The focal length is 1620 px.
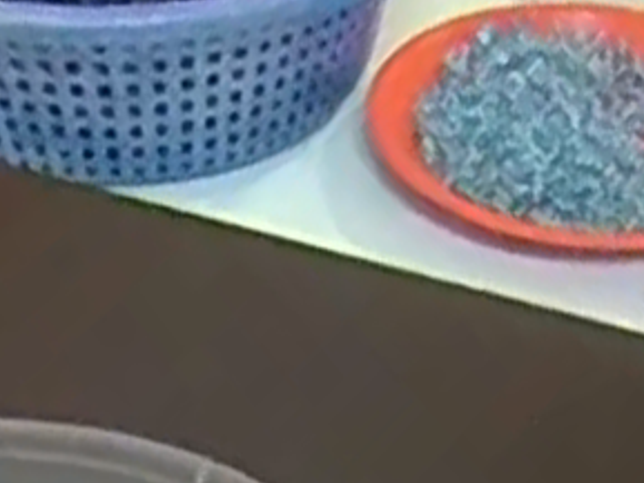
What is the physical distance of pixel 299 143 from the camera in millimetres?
735

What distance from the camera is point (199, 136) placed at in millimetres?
694

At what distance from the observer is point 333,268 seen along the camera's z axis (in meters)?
0.505

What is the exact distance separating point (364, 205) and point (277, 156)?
47 mm

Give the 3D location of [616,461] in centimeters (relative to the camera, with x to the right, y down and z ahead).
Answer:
(8.5, 6.4, 46.7)

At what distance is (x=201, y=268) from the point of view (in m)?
0.526

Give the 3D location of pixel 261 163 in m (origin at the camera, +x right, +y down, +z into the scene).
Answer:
(-0.026, -0.035, 0.729)

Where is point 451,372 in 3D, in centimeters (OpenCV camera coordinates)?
(3.9, 4.0, 49.2)

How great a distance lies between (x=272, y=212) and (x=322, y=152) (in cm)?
3.8

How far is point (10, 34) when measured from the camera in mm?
650

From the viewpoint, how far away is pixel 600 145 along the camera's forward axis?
69.1 centimetres

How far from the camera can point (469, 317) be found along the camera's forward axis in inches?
19.37

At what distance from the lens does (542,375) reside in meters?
0.481

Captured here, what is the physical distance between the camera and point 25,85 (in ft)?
2.190
